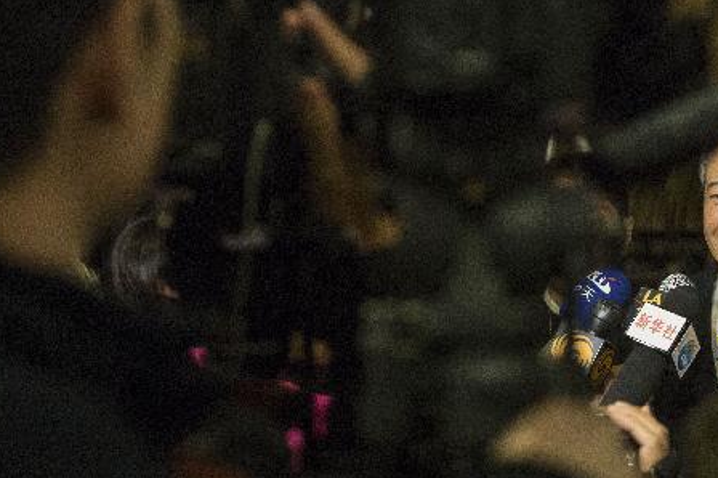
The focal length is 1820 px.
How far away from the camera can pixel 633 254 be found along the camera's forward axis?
3.65 meters

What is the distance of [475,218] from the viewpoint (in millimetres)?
1159

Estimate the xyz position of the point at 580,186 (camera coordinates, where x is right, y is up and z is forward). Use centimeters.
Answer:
(15, 4, 125)

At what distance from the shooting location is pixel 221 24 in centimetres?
130

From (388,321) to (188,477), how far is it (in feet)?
0.62

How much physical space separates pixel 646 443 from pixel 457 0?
111cm

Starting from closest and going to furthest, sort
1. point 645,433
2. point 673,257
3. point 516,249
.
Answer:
point 516,249
point 645,433
point 673,257

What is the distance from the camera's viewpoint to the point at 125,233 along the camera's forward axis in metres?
2.69

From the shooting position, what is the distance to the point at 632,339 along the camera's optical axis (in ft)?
7.95

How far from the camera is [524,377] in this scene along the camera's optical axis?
3.61 feet

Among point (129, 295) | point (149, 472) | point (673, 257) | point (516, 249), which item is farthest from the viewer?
point (673, 257)

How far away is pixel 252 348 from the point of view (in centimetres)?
164

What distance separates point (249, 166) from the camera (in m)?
1.42

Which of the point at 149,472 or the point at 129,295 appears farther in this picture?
the point at 129,295

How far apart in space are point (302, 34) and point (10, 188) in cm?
46

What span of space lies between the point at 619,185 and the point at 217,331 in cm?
33

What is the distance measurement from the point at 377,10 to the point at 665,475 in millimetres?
1026

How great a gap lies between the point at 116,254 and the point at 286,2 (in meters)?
1.36

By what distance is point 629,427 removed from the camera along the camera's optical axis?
2191 millimetres

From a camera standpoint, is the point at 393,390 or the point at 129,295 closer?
the point at 393,390

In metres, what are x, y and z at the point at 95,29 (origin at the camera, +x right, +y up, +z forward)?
(-0.13, 0.11, 0.92)

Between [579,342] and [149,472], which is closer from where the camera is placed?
[149,472]

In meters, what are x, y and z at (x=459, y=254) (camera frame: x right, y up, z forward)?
(0.06, -0.01, 1.14)
